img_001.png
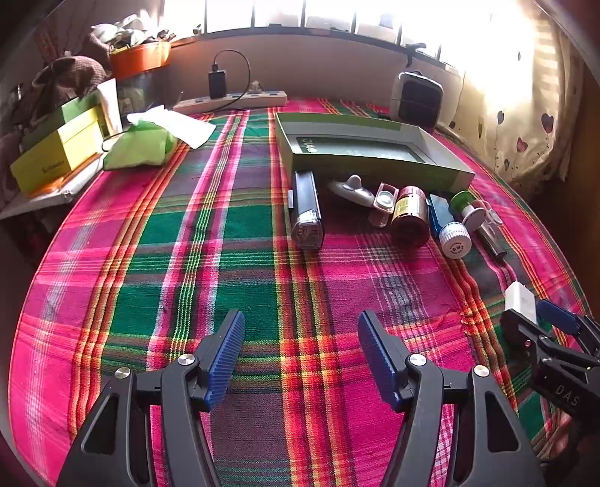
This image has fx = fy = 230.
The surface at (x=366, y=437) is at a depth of 8.4 centimetres.
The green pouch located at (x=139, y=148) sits 20.7 centimetres from the camera.
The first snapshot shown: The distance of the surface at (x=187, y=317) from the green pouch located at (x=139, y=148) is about 22.5 centimetres.
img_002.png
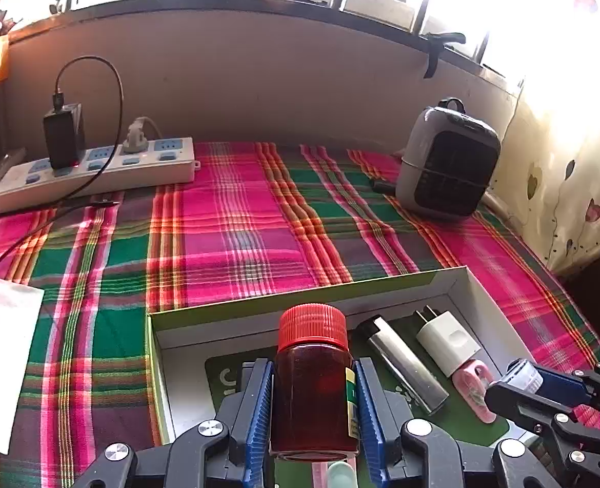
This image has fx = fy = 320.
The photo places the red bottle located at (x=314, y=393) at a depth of 9.5 centimetres.
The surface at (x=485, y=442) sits 15.4 centimetres from the camera.
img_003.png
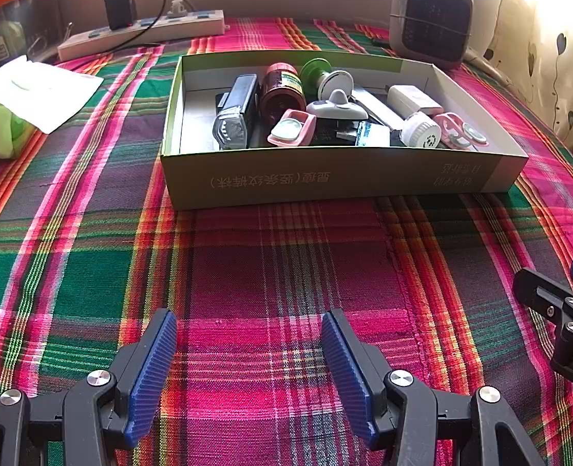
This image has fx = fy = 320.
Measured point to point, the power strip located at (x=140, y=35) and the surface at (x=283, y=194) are 36.7 centimetres apart.
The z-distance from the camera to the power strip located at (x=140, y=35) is 34.1 centimetres.
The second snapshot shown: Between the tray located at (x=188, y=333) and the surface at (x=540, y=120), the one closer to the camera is the tray located at (x=188, y=333).
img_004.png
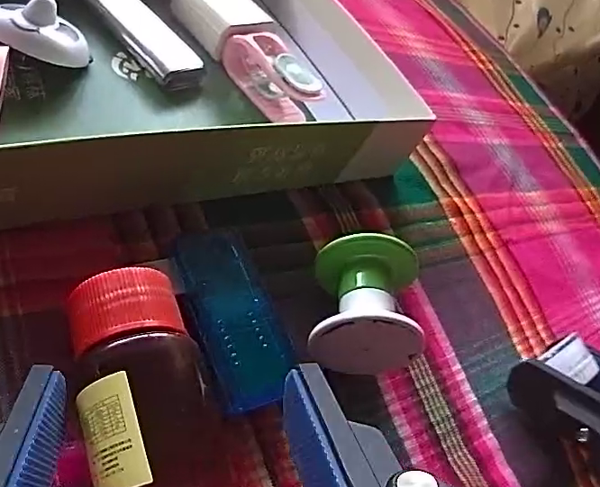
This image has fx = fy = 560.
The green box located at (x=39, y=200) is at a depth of 14.0 centimetres.
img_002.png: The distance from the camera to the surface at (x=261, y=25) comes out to 37.8 centimetres.
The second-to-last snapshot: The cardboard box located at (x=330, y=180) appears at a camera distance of 16.0 centimetres.
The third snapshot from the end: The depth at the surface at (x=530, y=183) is 49.5 centimetres.
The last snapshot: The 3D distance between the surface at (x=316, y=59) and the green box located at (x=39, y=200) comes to 16.9 centimetres.
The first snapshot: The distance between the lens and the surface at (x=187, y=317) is 12.2 centimetres.
